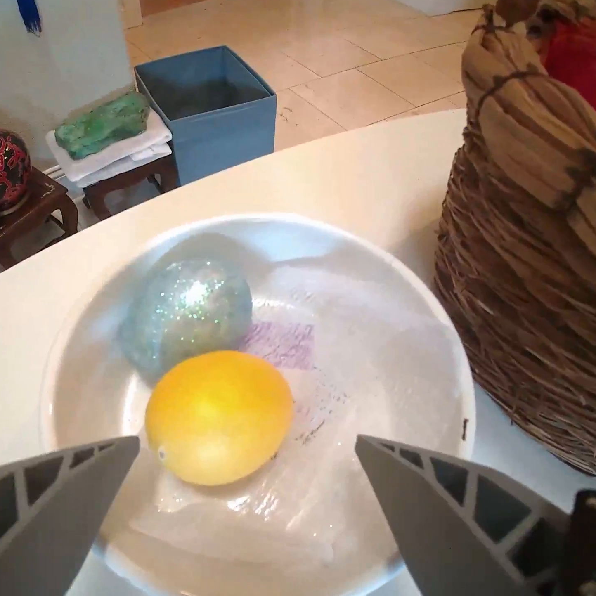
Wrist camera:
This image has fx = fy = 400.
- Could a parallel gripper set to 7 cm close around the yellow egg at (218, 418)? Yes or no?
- yes
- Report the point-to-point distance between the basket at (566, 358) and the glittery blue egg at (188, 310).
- about 12.6 cm
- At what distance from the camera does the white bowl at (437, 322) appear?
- about 13.4 cm
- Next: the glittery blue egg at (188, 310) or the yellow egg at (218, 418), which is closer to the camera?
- the yellow egg
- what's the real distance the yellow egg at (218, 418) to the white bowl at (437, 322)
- about 8.1 cm
